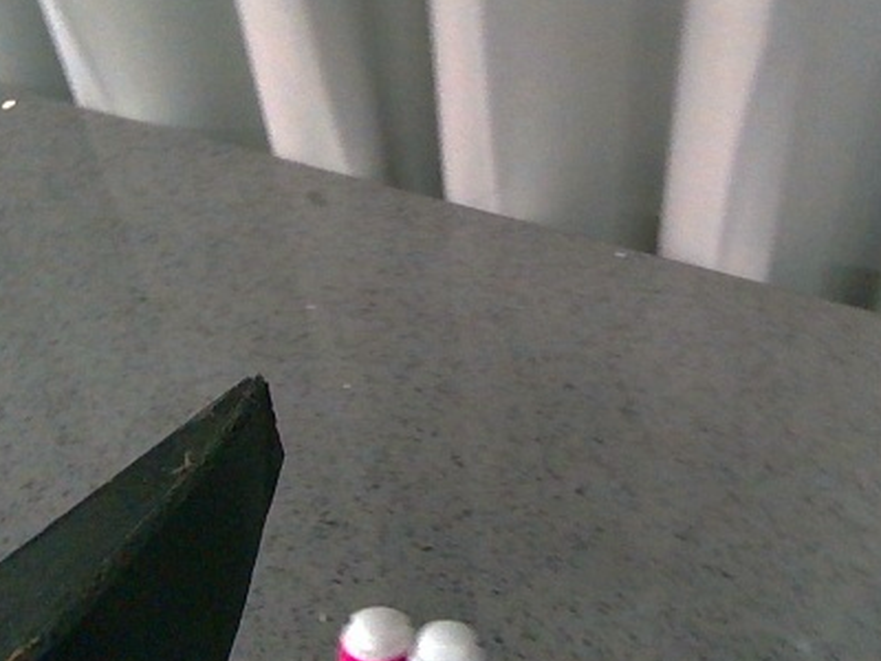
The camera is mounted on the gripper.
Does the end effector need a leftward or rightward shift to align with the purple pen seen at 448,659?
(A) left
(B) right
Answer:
(A) left
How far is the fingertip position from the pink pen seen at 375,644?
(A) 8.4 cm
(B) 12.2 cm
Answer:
(B) 12.2 cm
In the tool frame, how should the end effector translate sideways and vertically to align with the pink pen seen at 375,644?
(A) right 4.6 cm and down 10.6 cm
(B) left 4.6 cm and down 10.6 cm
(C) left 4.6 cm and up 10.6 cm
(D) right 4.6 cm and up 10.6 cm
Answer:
(B) left 4.6 cm and down 10.6 cm
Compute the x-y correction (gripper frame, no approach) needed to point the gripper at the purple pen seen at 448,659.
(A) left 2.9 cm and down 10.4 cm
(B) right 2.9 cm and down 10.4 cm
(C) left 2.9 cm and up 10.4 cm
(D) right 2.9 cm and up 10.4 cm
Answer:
(A) left 2.9 cm and down 10.4 cm
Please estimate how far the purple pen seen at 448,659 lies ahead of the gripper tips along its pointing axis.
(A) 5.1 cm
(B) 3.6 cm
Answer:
(B) 3.6 cm
